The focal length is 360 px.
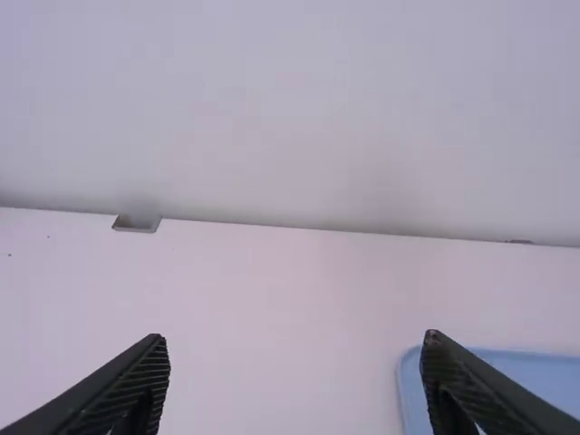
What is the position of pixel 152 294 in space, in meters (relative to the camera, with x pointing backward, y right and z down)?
(-0.432, -0.169, 0.088)

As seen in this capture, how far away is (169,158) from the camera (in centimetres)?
48.1

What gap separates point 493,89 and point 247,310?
37.3cm

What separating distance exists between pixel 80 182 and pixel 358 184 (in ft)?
1.33

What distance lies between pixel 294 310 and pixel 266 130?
22.2 centimetres

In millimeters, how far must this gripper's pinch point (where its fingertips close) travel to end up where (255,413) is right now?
290

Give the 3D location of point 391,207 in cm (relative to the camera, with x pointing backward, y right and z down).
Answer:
(-51.2, 14.5, -2.0)

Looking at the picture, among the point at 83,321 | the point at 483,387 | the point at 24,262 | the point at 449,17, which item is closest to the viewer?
the point at 483,387

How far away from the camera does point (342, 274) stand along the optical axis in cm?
47.0

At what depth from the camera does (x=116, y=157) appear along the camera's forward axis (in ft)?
1.59

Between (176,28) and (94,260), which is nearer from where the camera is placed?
(176,28)

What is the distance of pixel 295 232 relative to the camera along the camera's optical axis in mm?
521

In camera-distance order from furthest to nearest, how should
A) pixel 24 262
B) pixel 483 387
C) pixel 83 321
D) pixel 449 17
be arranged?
pixel 24 262 → pixel 83 321 → pixel 449 17 → pixel 483 387

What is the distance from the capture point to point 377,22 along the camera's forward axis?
0.35 metres

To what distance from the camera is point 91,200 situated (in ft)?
1.78

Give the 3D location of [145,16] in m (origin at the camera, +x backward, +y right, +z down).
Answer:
(-0.361, -0.150, -0.211)

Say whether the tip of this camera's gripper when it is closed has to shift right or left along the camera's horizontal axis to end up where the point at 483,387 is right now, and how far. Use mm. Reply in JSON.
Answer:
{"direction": "right", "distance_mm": 34}

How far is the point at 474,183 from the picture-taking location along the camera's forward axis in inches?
18.69

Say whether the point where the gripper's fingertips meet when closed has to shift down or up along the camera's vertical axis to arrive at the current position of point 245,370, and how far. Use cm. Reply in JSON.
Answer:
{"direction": "down", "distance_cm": 12.1}

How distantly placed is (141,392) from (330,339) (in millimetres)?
344

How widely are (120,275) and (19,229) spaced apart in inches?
7.24

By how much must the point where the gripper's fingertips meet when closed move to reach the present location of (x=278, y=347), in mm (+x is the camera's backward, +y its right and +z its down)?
(-296, -14, 104)

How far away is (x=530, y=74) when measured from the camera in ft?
1.23

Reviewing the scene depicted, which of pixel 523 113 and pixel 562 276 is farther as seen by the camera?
pixel 562 276

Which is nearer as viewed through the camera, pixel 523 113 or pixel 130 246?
pixel 523 113

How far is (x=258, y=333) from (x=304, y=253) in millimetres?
136

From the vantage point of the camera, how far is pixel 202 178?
0.50 m
